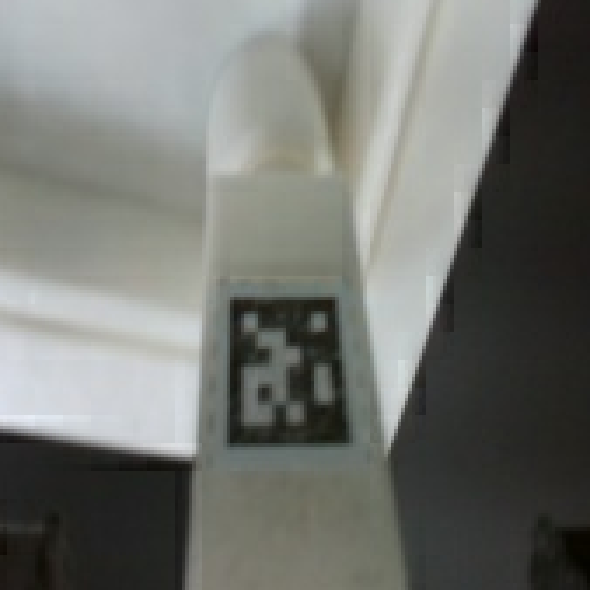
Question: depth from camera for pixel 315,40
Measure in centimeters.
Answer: Roughly 14.4 cm.

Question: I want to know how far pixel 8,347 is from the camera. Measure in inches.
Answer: Roughly 5.2 in.

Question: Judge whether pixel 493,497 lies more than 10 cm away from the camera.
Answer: Yes.

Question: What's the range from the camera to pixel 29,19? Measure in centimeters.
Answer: Roughly 13.2 cm.

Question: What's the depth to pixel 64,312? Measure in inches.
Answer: Roughly 5.2 in.

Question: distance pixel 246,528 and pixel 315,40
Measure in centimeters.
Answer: Roughly 8.8 cm.

